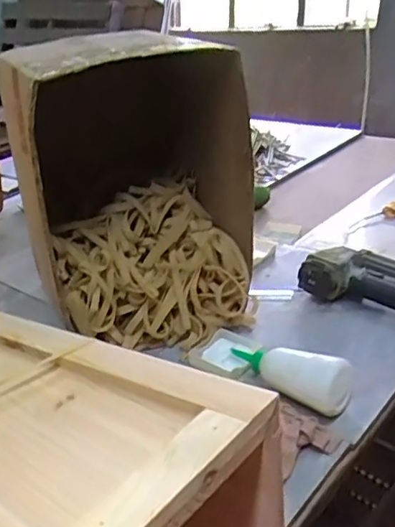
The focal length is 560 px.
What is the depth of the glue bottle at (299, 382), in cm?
67.9
